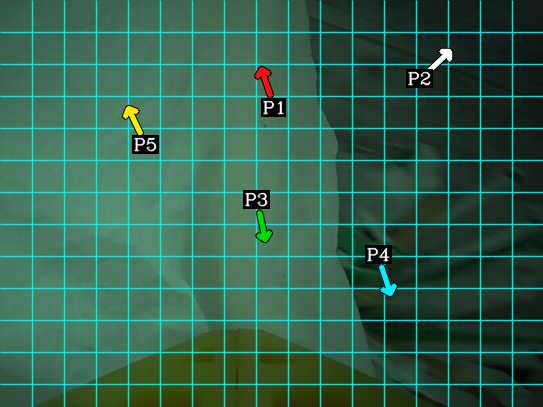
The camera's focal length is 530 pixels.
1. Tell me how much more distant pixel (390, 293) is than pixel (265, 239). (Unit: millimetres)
233
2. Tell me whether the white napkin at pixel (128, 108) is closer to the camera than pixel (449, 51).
yes
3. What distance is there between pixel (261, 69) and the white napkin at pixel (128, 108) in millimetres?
28
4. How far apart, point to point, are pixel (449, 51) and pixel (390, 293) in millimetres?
407
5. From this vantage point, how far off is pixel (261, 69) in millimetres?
104
